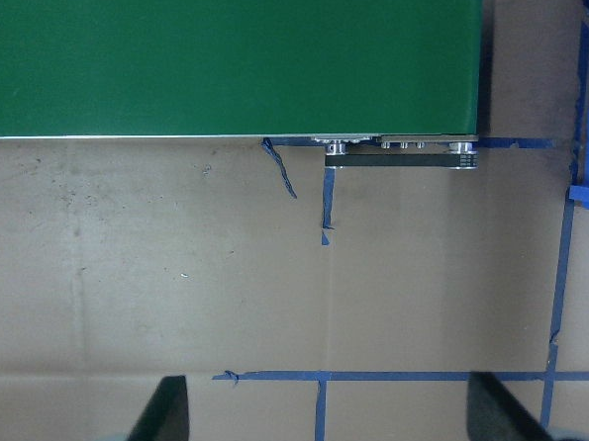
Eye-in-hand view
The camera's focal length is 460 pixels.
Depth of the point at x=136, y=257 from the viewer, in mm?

454

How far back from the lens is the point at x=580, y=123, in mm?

443

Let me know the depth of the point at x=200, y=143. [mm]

438

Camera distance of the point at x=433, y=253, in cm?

45.9

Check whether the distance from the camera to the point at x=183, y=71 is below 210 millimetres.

No.

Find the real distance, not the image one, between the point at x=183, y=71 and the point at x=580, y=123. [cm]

37.2

